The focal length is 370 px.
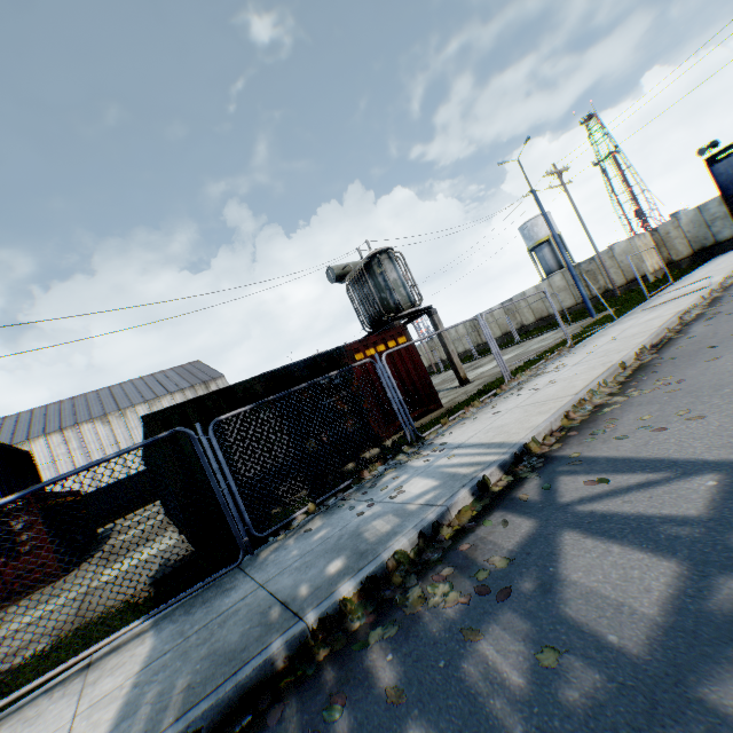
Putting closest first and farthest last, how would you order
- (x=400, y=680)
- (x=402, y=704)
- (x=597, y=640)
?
1. (x=597, y=640)
2. (x=402, y=704)
3. (x=400, y=680)

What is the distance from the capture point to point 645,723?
5.31 feet

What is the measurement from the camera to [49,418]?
45156 millimetres

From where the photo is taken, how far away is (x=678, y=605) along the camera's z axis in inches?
82.0

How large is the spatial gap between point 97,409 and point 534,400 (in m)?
53.6

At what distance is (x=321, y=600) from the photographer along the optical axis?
3441 millimetres

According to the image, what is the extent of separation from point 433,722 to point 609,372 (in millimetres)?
6871

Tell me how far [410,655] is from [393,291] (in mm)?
12937

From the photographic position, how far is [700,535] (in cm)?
250

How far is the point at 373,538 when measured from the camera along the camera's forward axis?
4.28m

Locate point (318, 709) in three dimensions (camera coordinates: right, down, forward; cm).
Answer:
(-32, 232, 248)

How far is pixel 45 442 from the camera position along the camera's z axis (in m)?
40.4

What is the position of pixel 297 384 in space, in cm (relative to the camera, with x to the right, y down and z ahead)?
(-182, 47, 961)

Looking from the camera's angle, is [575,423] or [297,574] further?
[575,423]

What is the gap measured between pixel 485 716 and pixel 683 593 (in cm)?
134

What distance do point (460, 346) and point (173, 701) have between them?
127 feet

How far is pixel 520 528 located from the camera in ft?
11.6

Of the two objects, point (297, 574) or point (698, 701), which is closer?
point (698, 701)

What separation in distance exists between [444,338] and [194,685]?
1364 centimetres

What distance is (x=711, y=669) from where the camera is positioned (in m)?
1.71

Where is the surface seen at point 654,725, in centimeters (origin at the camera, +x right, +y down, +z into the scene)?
(125, 156, 160)

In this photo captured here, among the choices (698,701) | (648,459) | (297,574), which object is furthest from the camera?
(297,574)

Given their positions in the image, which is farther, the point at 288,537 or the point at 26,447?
the point at 26,447
